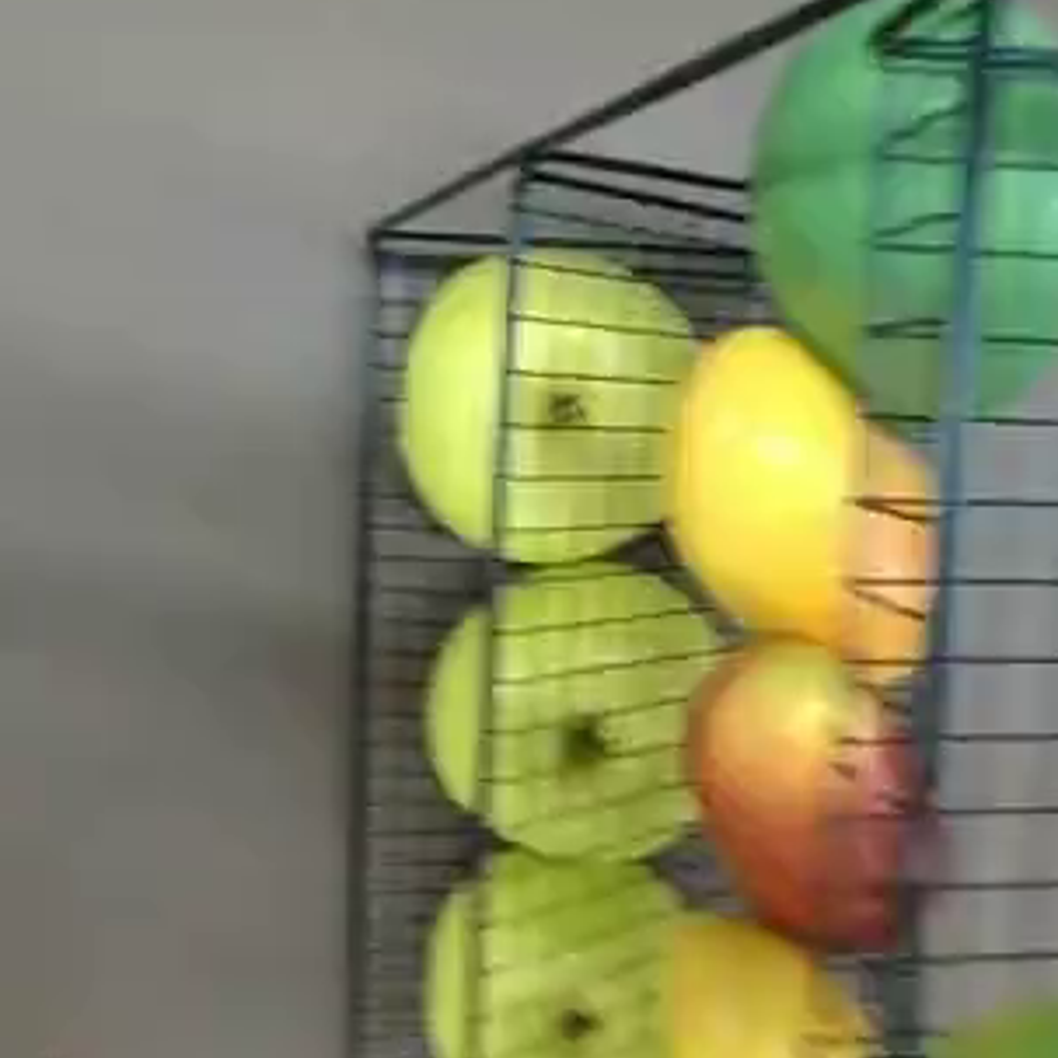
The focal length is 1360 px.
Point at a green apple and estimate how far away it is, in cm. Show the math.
Location: (605, 347)
Edges: (510, 556), (569, 254)
Size in the image = √((569 − 510)² + (556 − 254)²) = 308 px
Actual size ≈ 10.2 cm
Distance from the camera = focal length × actual size ÷ size in the image = 1360 × 10.2 ÷ 308 = 45.0 cm
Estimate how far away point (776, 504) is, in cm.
33.8
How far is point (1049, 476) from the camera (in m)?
0.561
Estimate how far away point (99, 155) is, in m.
0.519
